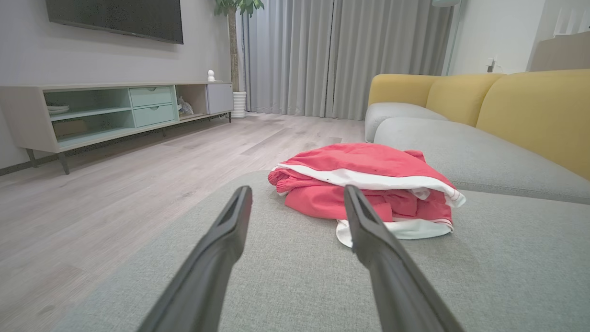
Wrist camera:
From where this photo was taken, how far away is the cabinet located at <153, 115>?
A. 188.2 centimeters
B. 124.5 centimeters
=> A
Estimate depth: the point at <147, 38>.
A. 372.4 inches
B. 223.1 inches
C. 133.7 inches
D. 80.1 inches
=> D
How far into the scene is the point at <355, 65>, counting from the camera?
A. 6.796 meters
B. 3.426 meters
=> B
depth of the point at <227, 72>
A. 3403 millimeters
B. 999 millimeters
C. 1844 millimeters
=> A
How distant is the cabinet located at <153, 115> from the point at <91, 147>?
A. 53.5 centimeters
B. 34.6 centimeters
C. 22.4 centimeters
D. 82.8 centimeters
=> A
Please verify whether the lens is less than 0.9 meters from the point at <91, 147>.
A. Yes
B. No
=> B
